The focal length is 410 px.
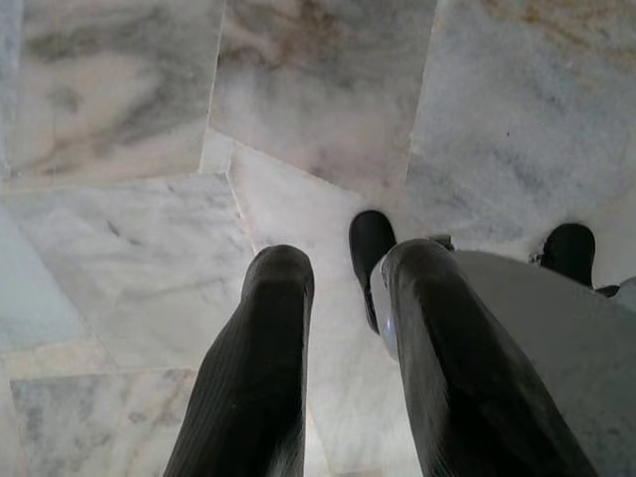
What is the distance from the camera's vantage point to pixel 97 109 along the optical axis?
63.9 cm

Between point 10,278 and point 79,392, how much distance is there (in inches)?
8.97

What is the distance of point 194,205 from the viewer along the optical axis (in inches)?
25.37

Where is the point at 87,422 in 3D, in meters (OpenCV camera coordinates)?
(-0.414, 0.327, 0.708)

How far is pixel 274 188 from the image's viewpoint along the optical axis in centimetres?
63.4

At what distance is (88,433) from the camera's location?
71.1 cm

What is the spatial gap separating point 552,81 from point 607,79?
7.9 centimetres

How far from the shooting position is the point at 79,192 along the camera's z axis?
0.657m

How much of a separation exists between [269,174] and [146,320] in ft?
1.058

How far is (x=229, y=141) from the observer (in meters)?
0.630

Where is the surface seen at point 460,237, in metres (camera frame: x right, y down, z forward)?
(0.215, -0.002, 0.625)

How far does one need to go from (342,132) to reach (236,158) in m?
0.170

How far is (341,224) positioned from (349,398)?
291 millimetres

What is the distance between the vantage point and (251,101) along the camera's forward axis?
0.622 m

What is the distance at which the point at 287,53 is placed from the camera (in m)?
0.610

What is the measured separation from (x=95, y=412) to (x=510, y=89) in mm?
867

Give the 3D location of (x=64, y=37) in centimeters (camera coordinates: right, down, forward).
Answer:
(-40.7, -31.7, 63.2)

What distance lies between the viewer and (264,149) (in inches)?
24.72
